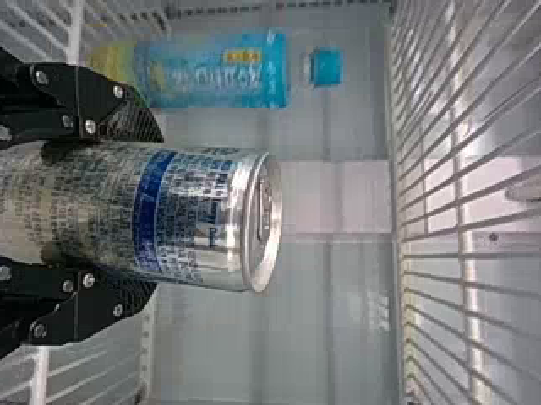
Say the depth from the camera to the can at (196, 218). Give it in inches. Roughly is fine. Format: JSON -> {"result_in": 5}
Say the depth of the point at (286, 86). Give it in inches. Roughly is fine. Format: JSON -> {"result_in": 12}
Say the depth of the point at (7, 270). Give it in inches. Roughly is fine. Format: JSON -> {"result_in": 4}
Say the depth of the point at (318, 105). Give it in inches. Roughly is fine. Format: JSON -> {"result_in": 18}
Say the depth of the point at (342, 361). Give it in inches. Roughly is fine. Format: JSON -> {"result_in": 16}
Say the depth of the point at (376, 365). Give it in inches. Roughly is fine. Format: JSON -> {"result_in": 15}
